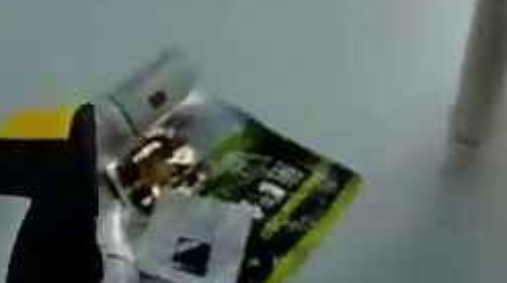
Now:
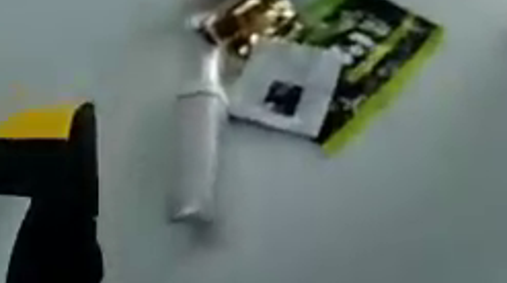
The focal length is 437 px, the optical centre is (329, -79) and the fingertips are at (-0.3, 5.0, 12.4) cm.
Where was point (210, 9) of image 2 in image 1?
[110, 152]
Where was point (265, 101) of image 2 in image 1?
[173, 260]
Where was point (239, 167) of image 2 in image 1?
out of view
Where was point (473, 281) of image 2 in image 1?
out of view
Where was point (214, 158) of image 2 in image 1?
out of view
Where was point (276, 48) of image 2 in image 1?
[179, 201]
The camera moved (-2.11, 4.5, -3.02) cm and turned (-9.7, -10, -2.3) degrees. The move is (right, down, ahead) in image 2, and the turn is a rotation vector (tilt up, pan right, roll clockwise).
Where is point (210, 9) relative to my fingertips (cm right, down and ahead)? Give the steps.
Same point in image 1: (110, 152)
Lens distortion: too large to triangulate
Estimated depth: about 33.7 cm
Right of the camera: about -9.6 cm
Down from the camera: about 7.1 cm
Offset = (right, down, depth) - fingertips = (-9.6, 7.1, 33.7) - (-0.3, 5.0, 12.4) = (-9.3, 2.1, 21.3) cm
Would closing now pinch that exact spot? no
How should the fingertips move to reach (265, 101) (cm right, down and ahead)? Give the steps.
Same point in image 1: (173, 260)
Lens distortion: too large to triangulate
Estimated depth: about 25.7 cm
Right of the camera: about -4.0 cm
Down from the camera: about 11.4 cm
Offset = (right, down, depth) - fingertips = (-4.0, 11.4, 25.7) - (-0.3, 5.0, 12.4) = (-3.7, 6.4, 13.3) cm
Would closing now pinch that exact spot? no
